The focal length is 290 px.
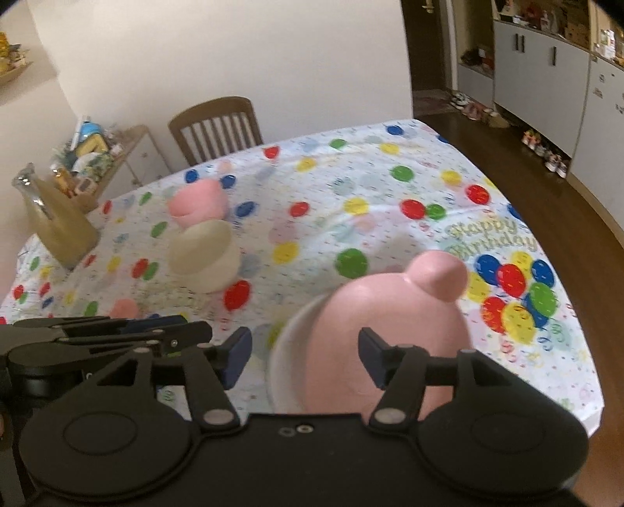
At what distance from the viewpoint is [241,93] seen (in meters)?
1.133

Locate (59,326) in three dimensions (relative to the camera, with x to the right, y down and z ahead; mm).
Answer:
(-176, 44, 148)

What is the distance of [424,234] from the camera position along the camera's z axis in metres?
0.396

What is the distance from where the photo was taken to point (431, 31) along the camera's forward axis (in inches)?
79.84

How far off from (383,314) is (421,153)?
0.394 meters

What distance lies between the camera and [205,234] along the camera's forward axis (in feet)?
1.440

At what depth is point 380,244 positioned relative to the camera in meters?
0.404

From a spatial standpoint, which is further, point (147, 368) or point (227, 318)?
point (227, 318)

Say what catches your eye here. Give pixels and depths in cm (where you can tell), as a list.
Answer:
- small pink dish (125,308): 41.0 cm
- wooden chair (217,125): 121.6 cm
- cream bowl (205,256): 44.0 cm
- pink bear-shaped plate (390,324): 30.1 cm
- pink bowl (197,203)
- wood floor (566,203)

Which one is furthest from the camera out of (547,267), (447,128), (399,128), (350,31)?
(447,128)

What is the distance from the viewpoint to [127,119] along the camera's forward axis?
110.5cm

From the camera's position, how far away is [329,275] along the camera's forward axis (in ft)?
1.283

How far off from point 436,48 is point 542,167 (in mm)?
1716

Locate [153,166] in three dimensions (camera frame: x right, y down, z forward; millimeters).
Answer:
(-722, -466, 1179)

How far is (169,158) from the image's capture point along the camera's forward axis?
4.316 ft

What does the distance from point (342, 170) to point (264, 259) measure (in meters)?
0.246

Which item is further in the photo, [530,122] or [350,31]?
[530,122]

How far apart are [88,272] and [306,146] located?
58.4 cm
